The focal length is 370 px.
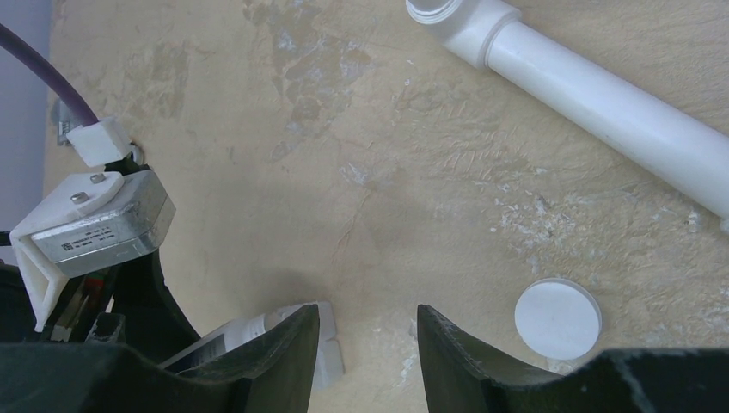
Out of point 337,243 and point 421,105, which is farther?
point 337,243

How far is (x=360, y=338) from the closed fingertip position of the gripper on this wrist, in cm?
12.8

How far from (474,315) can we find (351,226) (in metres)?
0.102

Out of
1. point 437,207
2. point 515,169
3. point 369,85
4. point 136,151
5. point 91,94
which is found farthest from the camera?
point 91,94

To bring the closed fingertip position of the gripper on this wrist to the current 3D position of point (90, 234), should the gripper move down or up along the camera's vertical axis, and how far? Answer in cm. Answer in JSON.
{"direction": "up", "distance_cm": 2.7}

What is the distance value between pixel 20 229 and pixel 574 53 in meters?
0.245

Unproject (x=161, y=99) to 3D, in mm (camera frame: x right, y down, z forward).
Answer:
(-231, -123, 407)

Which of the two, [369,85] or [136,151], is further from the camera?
[136,151]

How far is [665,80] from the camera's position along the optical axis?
171mm

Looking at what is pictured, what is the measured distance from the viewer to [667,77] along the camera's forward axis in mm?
171

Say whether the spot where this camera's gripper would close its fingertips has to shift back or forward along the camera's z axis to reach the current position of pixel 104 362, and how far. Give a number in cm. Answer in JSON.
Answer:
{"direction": "back", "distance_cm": 11.4}

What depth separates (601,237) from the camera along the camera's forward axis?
0.185 m

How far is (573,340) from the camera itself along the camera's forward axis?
0.592ft

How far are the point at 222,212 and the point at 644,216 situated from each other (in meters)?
0.319

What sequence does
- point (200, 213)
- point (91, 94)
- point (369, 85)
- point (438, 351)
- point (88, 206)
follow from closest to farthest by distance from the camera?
point (438, 351) < point (88, 206) < point (369, 85) < point (200, 213) < point (91, 94)

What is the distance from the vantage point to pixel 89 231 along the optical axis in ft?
0.475

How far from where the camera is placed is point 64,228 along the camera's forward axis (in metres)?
0.143

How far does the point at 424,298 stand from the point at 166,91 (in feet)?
1.169

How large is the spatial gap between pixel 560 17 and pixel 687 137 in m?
0.092

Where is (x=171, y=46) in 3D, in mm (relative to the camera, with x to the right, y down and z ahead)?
(-214, -176, 397)

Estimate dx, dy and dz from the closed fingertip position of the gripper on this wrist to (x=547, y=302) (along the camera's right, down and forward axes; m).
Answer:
(0.091, 0.010, 0.042)

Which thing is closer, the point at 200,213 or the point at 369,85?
the point at 369,85

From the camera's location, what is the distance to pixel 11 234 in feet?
0.460

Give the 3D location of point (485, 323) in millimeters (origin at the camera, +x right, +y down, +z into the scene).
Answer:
(66, 65, 216)

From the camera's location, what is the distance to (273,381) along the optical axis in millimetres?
74

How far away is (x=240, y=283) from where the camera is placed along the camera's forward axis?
0.332 m

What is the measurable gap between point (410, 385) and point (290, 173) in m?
0.179
